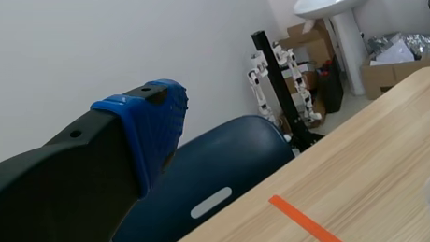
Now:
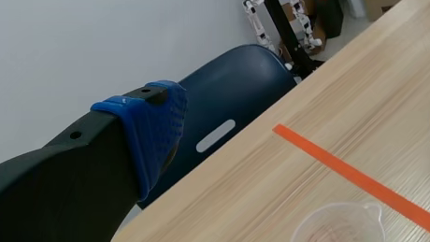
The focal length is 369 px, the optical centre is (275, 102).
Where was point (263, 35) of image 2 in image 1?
[264, 106]
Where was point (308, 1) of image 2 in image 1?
[311, 76]
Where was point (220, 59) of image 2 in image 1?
[222, 127]
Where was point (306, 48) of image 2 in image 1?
[305, 121]
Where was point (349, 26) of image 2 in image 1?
[348, 103]
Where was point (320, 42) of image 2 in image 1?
[319, 116]
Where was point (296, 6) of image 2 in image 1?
[299, 80]
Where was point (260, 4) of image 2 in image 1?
[264, 76]
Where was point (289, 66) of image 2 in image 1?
[288, 138]
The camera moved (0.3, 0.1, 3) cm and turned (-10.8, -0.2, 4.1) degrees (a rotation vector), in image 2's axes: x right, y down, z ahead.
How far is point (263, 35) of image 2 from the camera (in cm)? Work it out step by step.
Match in image 1: (264, 106)
Lens distortion: small
With the camera's turn undone = (264, 106) rotated by (10.8, 0.2, -4.1) degrees = (263, 37)
Disparity in y = 37 − 35 = 2 px, too small to triangulate
Depth ≈ 204.5 cm
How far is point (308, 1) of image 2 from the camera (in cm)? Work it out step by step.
Match in image 1: (311, 76)
Lens distortion: small
With the camera's turn undone = (311, 76) rotated by (10.8, 0.2, -4.1) degrees = (309, 2)
Disparity in x = 309 − 308 = 1 px, too small to triangulate
Depth ≈ 234.8 cm
